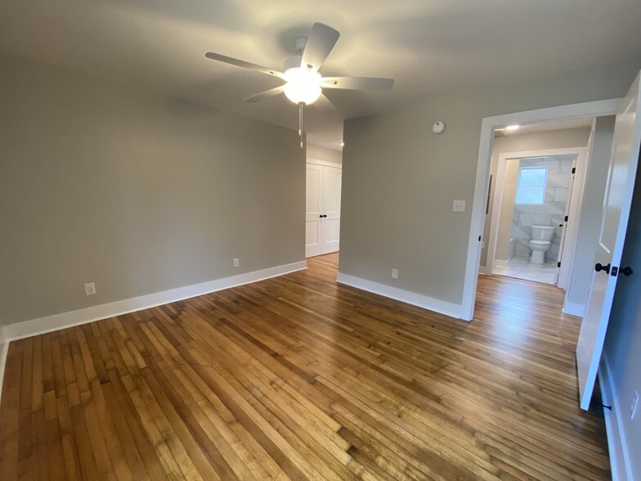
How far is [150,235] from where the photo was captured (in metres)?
2.99

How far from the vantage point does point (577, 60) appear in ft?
6.55

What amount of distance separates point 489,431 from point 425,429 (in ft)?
1.20

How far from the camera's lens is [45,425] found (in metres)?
1.48

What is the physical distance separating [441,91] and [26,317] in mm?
4553

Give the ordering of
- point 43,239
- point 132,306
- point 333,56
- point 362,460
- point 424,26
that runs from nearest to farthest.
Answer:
1. point 362,460
2. point 424,26
3. point 333,56
4. point 43,239
5. point 132,306

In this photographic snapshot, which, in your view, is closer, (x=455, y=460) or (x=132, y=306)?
(x=455, y=460)

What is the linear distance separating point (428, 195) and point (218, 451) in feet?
9.72

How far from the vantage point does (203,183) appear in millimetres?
3338

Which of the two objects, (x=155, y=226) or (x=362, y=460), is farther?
(x=155, y=226)

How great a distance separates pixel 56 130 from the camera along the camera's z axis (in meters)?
2.35

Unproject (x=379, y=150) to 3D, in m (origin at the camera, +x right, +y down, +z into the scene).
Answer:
(0.78, -1.19, 3.39)

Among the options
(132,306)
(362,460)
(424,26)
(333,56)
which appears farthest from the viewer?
(132,306)

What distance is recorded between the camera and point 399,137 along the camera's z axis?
10.5 ft

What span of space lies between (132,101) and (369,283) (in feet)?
11.6

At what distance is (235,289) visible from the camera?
3711 millimetres

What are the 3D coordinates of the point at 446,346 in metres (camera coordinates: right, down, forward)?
(1.16, 0.97, 2.37)

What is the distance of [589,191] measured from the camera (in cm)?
302

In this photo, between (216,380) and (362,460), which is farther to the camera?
(216,380)

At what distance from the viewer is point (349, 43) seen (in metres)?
1.84

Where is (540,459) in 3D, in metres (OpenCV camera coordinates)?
(1.14, 1.14, 1.34)

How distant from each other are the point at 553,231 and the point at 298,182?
5.82 meters

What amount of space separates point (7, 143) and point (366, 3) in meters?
3.00
